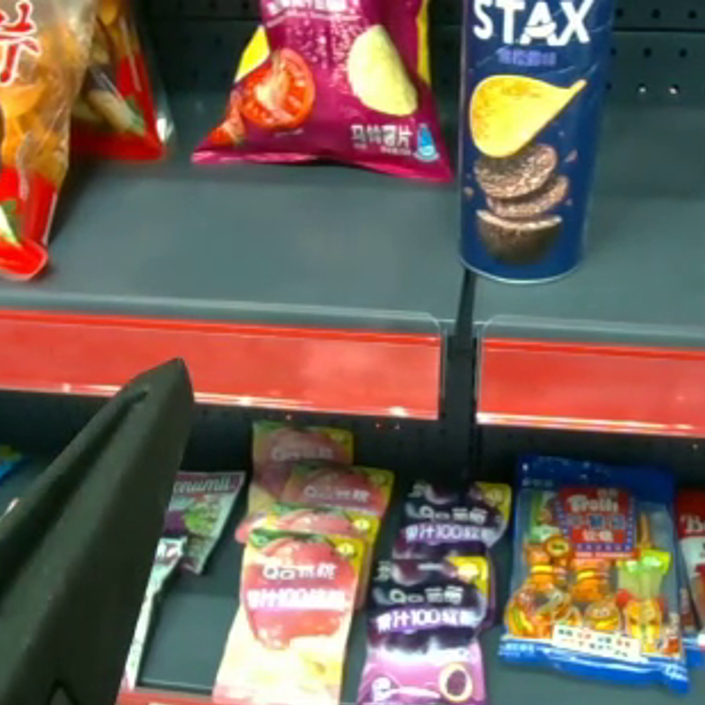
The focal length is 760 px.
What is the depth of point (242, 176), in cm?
48.0
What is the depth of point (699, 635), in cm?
68.1
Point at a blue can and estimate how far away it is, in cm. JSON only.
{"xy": [535, 42], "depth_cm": 30.8}
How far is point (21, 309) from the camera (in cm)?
37.6
